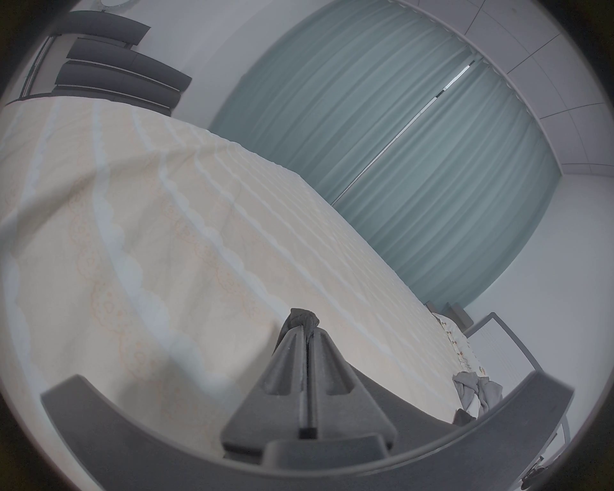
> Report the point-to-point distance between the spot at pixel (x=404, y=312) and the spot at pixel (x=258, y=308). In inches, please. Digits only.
18.7
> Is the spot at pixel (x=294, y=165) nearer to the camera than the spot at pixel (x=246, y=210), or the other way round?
spot at pixel (x=246, y=210)
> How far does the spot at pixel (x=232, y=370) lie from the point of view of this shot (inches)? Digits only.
2.8
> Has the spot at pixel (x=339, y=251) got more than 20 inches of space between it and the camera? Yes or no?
No
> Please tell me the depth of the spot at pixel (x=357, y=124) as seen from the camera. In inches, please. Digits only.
43.8
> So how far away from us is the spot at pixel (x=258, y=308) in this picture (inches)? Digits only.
4.5
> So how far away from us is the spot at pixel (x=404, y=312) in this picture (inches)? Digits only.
16.7
